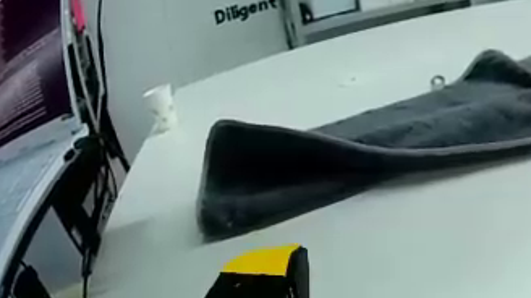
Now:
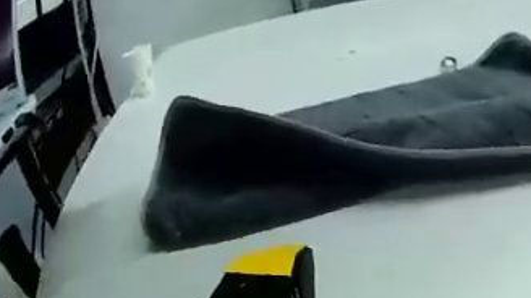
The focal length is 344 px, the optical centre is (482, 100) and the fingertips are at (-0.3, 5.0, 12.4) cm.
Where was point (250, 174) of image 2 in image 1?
[284, 175]
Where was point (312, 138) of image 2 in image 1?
[329, 145]
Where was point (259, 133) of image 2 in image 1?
[287, 145]
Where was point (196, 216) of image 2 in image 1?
[246, 208]
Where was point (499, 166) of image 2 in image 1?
[478, 157]
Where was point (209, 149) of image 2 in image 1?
[249, 159]
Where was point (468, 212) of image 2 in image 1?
[457, 195]
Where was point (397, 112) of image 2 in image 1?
[397, 120]
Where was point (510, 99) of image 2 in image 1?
[487, 102]
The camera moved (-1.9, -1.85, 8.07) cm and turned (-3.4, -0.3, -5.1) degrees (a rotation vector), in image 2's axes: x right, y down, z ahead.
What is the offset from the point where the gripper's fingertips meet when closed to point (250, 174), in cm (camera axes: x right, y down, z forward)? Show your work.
Same point in image 1: (284, 175)
Lens distortion: too large to triangulate
Estimated depth: about 22.4 cm
Right of the camera: about -18.5 cm
Down from the camera: about 5.9 cm
Offset = (right, down, depth) - fingertips = (-18.5, 5.9, 22.4) - (-0.3, 5.0, 12.4) = (-18.2, 0.9, 10.0) cm
Between the fingers? no
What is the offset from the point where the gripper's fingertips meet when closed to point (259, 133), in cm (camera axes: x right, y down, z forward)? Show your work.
Same point in image 1: (287, 145)
Lens distortion: too large to triangulate
Estimated depth: about 21.9 cm
Right of the camera: about -16.7 cm
Down from the camera: about 2.5 cm
Offset = (right, down, depth) - fingertips = (-16.7, 2.5, 21.9) - (-0.3, 5.0, 12.4) = (-16.4, -2.5, 9.5) cm
Between the fingers? no
